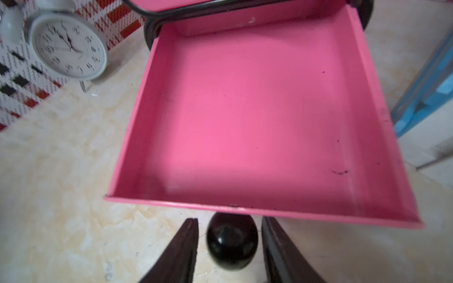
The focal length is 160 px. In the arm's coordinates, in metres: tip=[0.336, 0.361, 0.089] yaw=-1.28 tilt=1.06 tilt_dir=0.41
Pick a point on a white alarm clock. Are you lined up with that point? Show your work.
White alarm clock: at (69, 47)
Going straight down, the gripper lands at: (228, 229)
Gap right in the picture ≈ -0.301 m
Gap up in the picture ≈ 0.281 m
Picture right, in the arm's axes = (cos(yaw), sin(yaw)) = (cos(-1.28), sin(-1.28)) = (0.287, -0.958)
Picture up, in the arm's axes = (-sin(yaw), cos(yaw)) = (0.958, 0.287)
Move = gap right × picture right + gap up × picture up = -0.301 × (0.287, -0.958) + 0.281 × (0.958, 0.287) = (0.183, 0.369) m
Target = tip + move = (0.336, 0.361) + (0.183, 0.369) = (0.519, 0.730) m
Length of the move = √(0.183² + 0.369²) = 0.412 m
Lined up (within 0.02 m)? 0.412 ≥ 0.02, so no
